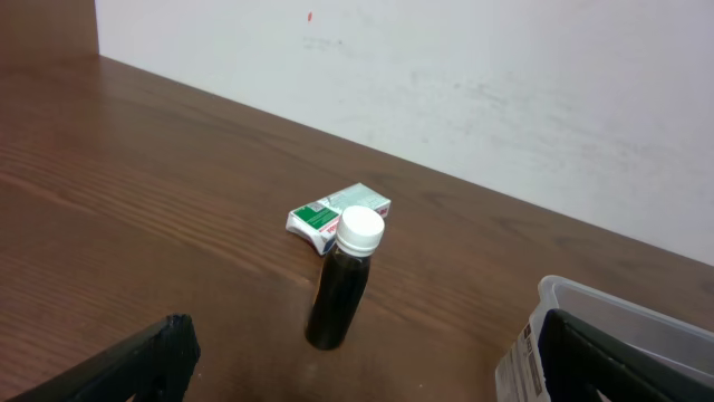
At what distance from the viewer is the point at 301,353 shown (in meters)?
0.27

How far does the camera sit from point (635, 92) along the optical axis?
50.7 cm

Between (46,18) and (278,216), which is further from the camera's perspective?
(46,18)

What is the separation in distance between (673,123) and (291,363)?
1.994 ft

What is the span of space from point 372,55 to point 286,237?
32.8cm

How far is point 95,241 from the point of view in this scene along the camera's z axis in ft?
0.98

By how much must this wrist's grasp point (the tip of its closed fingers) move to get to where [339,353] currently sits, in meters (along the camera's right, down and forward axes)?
(-0.015, 0.083, 0.183)

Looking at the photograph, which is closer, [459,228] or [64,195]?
[64,195]

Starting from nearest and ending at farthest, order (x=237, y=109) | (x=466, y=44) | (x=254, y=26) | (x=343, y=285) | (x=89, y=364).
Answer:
(x=89, y=364), (x=343, y=285), (x=466, y=44), (x=254, y=26), (x=237, y=109)

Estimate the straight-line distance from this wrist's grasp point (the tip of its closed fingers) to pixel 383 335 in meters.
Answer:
0.22

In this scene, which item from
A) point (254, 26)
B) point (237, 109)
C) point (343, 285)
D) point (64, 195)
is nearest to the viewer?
point (343, 285)

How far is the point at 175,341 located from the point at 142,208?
1.031ft

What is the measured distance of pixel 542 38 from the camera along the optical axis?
1.628 feet

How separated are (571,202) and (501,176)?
126 mm

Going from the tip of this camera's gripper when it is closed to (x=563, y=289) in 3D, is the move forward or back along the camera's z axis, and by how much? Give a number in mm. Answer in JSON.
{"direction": "forward", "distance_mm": 163}

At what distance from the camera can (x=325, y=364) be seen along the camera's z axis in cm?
26.7

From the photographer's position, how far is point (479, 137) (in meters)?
0.58

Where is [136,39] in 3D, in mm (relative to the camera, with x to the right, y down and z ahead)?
(-380, -276, 609)

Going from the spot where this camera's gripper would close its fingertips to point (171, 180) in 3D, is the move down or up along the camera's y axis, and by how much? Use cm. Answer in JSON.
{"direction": "up", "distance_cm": 5.8}

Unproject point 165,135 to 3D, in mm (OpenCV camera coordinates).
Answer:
(-255, -87, 473)

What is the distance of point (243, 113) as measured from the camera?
596 mm

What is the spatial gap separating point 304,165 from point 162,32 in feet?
1.15

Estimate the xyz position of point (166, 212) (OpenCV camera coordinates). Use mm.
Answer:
(-190, 10, 354)

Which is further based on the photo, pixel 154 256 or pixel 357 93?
pixel 357 93

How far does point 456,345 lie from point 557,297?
0.328 feet

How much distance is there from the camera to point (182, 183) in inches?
15.75

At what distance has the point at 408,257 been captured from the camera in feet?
1.32
